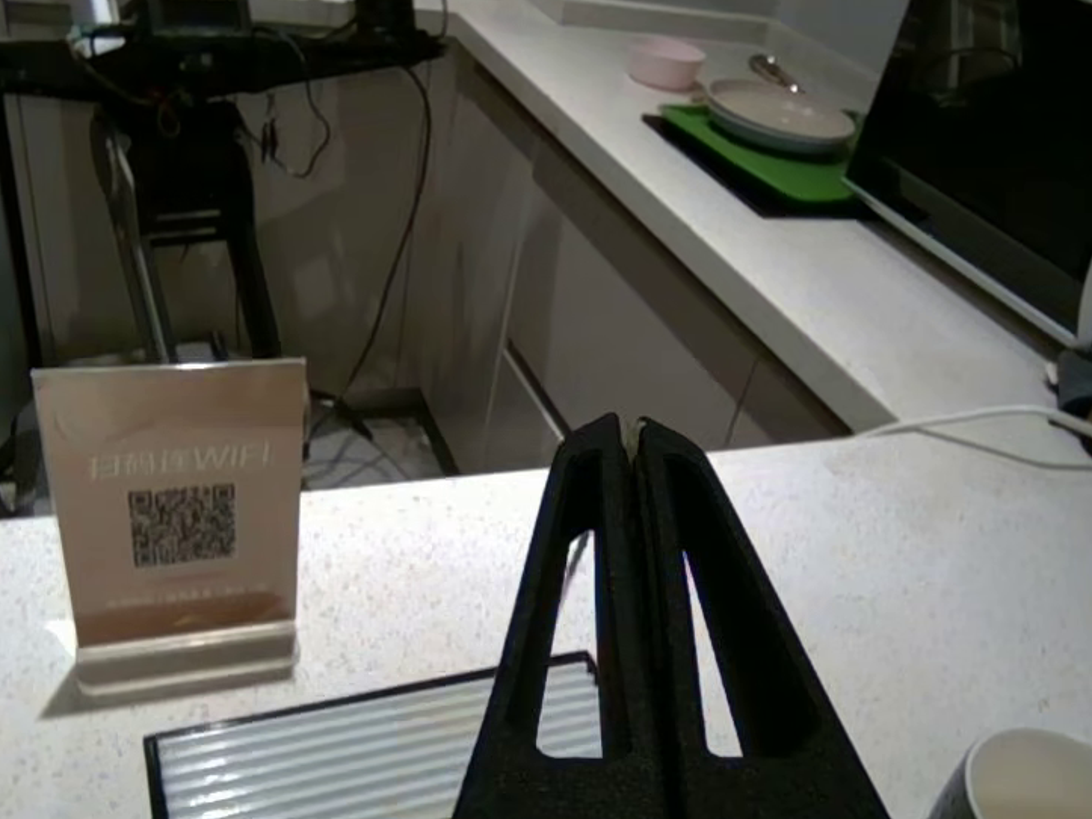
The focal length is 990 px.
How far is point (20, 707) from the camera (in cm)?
43.0
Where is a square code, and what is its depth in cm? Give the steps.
Location: (174, 513)
Edge pixels: (131, 530), (236, 521)
Size in the image = √((236 - 131)² + (530 - 521)²) = 105 px
Actual size ≈ 4.4 cm
Distance = focal length × actual size / size in the image = 990 × 4.4 / 105 = 41.5 cm
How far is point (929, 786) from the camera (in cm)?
49.2
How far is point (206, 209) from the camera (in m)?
1.315
